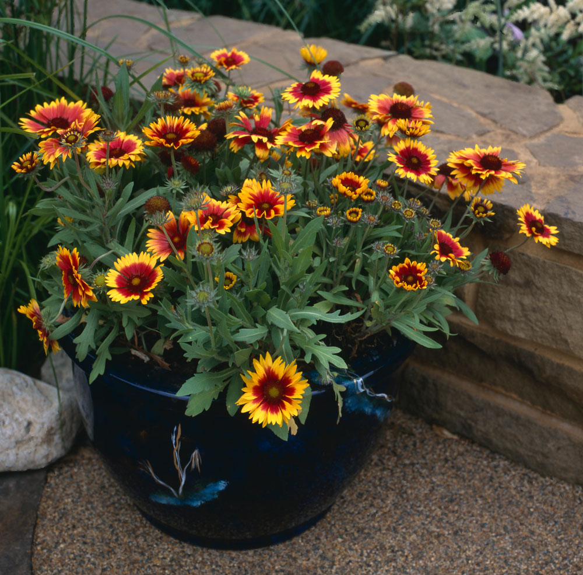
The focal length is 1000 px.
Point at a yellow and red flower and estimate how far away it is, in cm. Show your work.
Pixel: (483, 168)
Opposite edges: (447, 163), (520, 174)
Apparent size = √((520 − 447)² + (174 − 163)²) = 74 px
Actual size ≈ 8.2 cm
Depth = focal length × actual size ÷ apparent size = 1000 × 8.2 ÷ 74 = 110.8 cm
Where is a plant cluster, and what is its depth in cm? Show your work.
Pixel: (253, 229)
Opposite edges: (37, 213), (555, 229)
Apparent size = √((555 − 37)² + (229 − 213)²) = 518 px
Actual size ≈ 57.6 cm
Depth = focal length × actual size ÷ apparent size = 1000 × 57.6 ÷ 518 = 111.2 cm
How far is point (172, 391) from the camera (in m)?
1.078
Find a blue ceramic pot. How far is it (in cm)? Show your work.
Pixel: (233, 451)
Opposite edges: (99, 451), (373, 445)
Apparent size = √((373 − 99)² + (451 − 445)²) = 274 px
Actual size ≈ 31.5 cm
Depth = focal length × actual size ÷ apparent size = 1000 × 31.5 ÷ 274 = 115.0 cm
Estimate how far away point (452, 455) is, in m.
1.458
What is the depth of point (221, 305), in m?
1.036
